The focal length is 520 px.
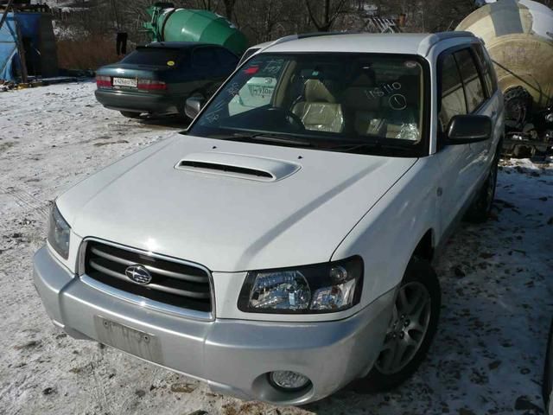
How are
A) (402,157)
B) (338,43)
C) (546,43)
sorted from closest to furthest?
(402,157) < (338,43) < (546,43)

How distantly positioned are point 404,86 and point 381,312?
5.49ft

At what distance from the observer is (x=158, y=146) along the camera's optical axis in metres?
3.48

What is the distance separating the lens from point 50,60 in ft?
52.9

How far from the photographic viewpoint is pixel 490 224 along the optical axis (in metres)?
5.11

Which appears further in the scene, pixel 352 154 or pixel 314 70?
pixel 314 70

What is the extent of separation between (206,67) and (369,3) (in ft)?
65.1

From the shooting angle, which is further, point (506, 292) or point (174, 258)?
point (506, 292)

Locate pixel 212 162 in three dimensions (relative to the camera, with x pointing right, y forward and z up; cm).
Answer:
(-36, 290, 25)

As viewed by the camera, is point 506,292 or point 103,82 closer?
point 506,292

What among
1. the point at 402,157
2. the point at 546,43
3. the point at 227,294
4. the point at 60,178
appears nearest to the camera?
the point at 227,294

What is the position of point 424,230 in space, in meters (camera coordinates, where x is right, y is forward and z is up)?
(0.79, 2.80, -0.12)

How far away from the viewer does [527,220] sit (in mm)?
5172

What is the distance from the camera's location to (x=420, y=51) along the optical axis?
3402 millimetres

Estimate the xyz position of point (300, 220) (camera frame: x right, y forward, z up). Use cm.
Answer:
(11, 236, -6)

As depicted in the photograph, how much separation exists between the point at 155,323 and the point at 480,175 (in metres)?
3.15

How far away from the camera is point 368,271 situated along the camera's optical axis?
2.21 meters

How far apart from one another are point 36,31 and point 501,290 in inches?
628

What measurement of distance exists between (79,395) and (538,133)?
8.76m

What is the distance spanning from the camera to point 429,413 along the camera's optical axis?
8.71 ft

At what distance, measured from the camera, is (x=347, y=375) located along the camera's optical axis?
2195 mm

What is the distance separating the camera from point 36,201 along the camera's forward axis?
5.74 metres

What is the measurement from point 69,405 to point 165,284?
101cm
